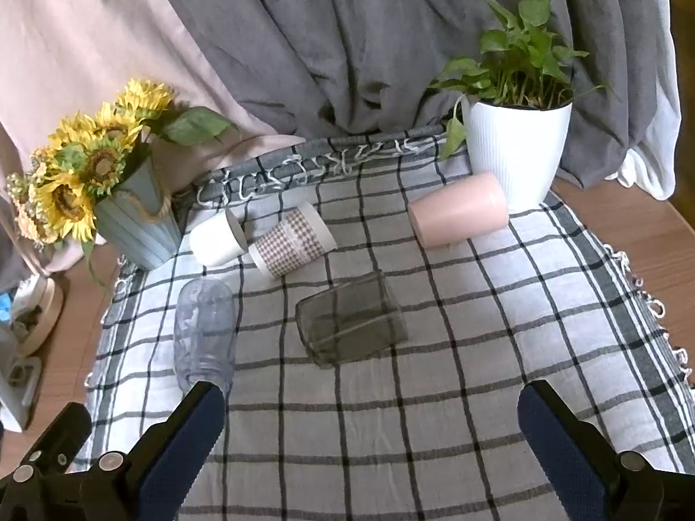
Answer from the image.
If the robot picked up the white plant pot near (514, 145), it would carry it to the sunflower pot near (136, 222) by moving it to the left in the frame.
The vertical direction in the picture that takes the white cup near (216, 240) to the white plant pot near (514, 145) is up.
With respect to the pink cup near (468, 208), the sunflower pot near (136, 222) is positioned to the left in the frame.
